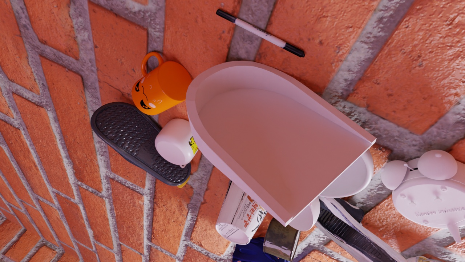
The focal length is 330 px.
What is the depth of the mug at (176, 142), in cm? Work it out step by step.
Edges: (189, 121), (162, 157)
Real size across the line of sight ≈ 10.1 cm
Apparent size = √((189 - 162)² + (157 - 121)²) = 45 px
Depth = focal length × real size / apparent size = 330 × 10.1 / 45 = 74.1 cm
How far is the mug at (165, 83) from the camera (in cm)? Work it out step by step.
Edges: (170, 61), (151, 115)
Real size across the line of sight ≈ 11.1 cm
Apparent size = √((170 - 151)² + (115 - 61)²) = 57 px
Depth = focal length × real size / apparent size = 330 × 11.1 / 57 = 64.3 cm
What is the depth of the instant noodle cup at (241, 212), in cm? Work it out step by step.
Edges: (249, 196), (224, 238)
Real size across the line of sight ≈ 11.5 cm
Apparent size = √((249 - 224)² + (238 - 196)²) = 49 px
Depth = focal length × real size / apparent size = 330 × 11.5 / 49 = 77.4 cm
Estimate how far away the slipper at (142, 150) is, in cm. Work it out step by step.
Edges: (99, 107), (186, 181)
Real size across the line of sight ≈ 27.7 cm
Apparent size = √((186 - 99)² + (181 - 107)²) = 114 px
Depth = focal length × real size / apparent size = 330 × 27.7 / 114 = 80.2 cm
